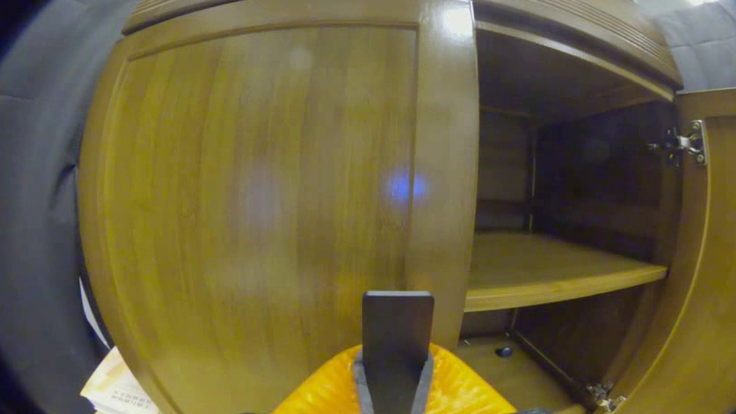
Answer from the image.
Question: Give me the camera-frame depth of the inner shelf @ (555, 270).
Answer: Looks like 0.241 meters.

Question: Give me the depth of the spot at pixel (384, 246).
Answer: Looks like 0.159 meters.

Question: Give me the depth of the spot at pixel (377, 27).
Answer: Looks like 0.146 meters.

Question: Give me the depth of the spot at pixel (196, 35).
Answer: Looks like 0.140 meters.

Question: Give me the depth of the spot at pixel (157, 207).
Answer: Looks like 0.152 meters.

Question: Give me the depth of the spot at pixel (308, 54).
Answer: Looks like 0.147 meters.

